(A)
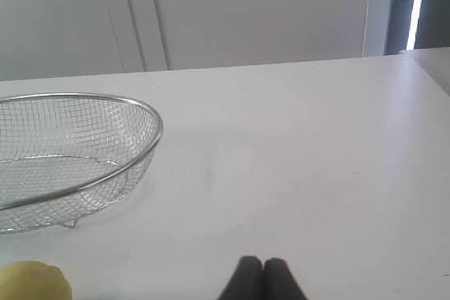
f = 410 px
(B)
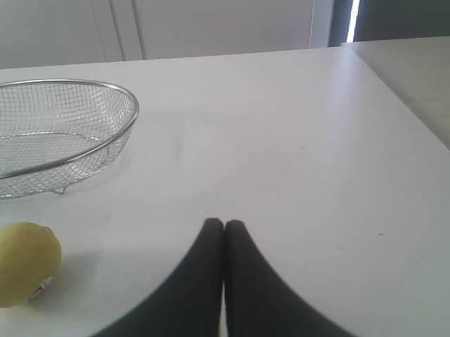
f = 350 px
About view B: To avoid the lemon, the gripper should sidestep right.
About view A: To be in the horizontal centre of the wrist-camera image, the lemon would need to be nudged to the right.
